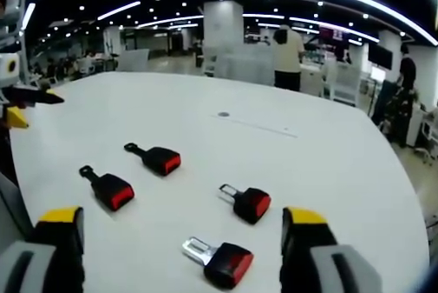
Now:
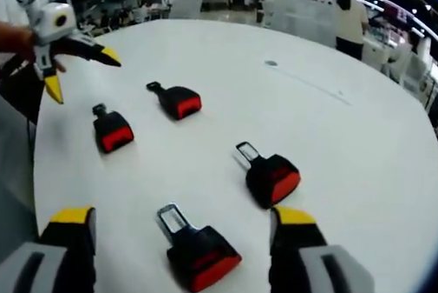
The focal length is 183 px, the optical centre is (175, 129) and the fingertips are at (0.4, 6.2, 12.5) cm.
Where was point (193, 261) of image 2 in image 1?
[224, 267]
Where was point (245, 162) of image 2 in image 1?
[229, 198]
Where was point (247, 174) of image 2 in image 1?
[234, 206]
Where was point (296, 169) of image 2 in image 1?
[266, 194]
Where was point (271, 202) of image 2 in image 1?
[257, 218]
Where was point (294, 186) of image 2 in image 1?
[267, 205]
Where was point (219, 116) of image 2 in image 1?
[196, 167]
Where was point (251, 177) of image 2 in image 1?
[237, 207]
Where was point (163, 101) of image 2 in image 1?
[147, 161]
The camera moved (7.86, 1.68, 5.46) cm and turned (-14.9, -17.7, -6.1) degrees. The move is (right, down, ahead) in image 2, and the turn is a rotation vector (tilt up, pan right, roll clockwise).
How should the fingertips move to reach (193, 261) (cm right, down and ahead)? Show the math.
Match in image 1: (224, 267)
Lens distortion: too large to triangulate
Depth by eye ≈ 10.9 cm
Right of the camera ≈ 1.3 cm
Down from the camera ≈ 9.8 cm
Offset = (right, down, depth) - fingertips = (1.3, 9.8, 10.9) - (0.4, 6.2, 12.5) = (0.9, 3.6, -1.6) cm
Would the fingertips close on that exact spot? no
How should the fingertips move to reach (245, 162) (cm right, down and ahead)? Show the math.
Match in image 1: (229, 198)
Lens distortion: small
Corrected for the turn = (229, 198) rotated by (14.9, 17.7, 6.1) degrees = (286, 162)
Disparity in x = 286 - 245 = 41 px
Pixels from centre = 286 - 175 = 111 px
Depth = (focal length · move right - pixels from centre · move ahead) / disparity = (183 · 7.86 - 111 · 5.46) / 41 = (1438.38 - 606.06) / 41 = 832.32 / 41 = 20.3 cm
Right of the camera ≈ 8.2 cm
Down from the camera ≈ 3.9 cm
Offset = (right, down, depth) - fingertips = (8.2, 3.9, 20.3) - (0.4, 6.2, 12.5) = (7.8, -2.3, 7.8) cm
Would the fingertips close on that exact spot? no
